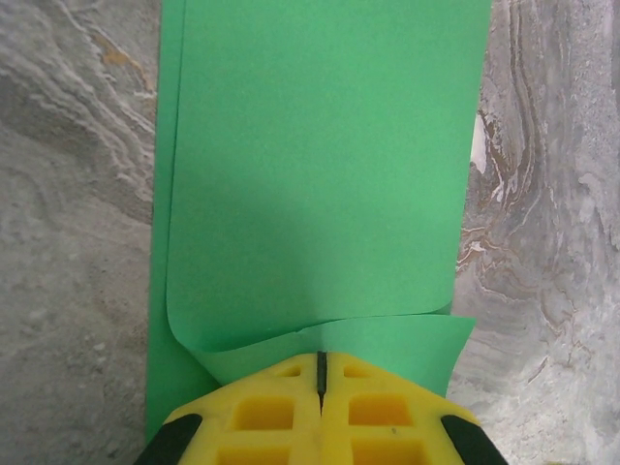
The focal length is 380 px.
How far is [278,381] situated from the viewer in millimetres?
75

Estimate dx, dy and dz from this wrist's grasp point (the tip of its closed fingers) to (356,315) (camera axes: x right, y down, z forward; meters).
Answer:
(0.010, -0.013, 0.008)

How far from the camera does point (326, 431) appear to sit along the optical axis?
5.9 centimetres

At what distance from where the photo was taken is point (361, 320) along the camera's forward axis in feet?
0.335

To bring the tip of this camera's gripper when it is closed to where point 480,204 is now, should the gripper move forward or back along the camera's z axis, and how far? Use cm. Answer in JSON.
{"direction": "forward", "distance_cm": 4.1}

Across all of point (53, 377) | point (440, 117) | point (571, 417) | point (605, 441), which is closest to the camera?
point (53, 377)

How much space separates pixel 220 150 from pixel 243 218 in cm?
1.4

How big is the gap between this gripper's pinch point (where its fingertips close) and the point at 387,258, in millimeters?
36

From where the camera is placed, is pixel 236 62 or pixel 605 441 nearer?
pixel 236 62

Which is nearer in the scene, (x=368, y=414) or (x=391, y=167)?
(x=368, y=414)

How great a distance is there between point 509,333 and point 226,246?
149mm

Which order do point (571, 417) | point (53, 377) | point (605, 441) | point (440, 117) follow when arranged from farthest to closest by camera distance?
1. point (605, 441)
2. point (571, 417)
3. point (440, 117)
4. point (53, 377)

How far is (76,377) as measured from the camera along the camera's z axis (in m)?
0.061

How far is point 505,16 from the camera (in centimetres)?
12.3

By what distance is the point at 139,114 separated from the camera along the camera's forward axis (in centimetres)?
6.0

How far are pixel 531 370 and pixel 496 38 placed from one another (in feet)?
0.540

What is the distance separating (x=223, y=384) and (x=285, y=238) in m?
0.033

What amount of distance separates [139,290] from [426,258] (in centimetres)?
8.2

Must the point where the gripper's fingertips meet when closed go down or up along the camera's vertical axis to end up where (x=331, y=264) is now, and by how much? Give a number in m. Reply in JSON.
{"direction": "up", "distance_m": 0.027}

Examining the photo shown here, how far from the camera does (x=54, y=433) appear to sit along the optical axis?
60 mm

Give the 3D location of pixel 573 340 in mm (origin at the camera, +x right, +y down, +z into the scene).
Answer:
(164, 68, 238)

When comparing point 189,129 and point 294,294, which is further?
point 294,294

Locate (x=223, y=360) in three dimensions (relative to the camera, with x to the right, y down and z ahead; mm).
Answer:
(-19, 26, 77)

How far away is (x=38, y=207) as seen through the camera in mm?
54

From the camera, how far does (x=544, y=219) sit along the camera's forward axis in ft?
0.569

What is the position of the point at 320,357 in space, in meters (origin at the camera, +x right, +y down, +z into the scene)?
(0.001, 0.028, 0.086)
